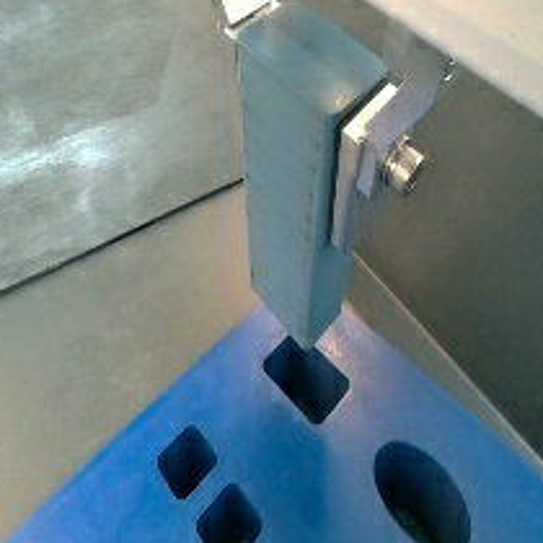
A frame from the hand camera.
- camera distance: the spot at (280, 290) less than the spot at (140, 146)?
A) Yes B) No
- A)
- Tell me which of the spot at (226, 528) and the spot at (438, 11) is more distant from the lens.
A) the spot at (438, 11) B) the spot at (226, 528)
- B)
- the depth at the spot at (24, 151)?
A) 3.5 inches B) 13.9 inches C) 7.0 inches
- B)
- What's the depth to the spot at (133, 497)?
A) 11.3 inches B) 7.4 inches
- B)
